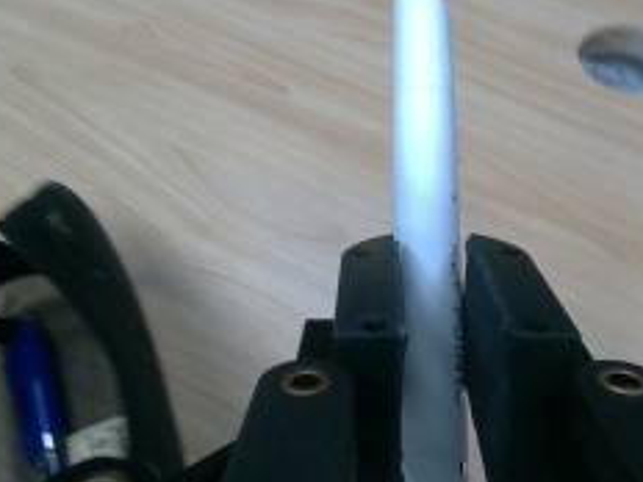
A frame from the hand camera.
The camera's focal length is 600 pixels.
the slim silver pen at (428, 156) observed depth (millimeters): 98
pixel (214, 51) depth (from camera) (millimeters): 334
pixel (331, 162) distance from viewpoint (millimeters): 282
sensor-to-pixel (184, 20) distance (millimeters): 351
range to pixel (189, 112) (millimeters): 310
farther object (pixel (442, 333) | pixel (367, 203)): pixel (367, 203)
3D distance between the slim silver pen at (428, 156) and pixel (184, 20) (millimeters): 292
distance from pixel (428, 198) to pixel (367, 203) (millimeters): 170
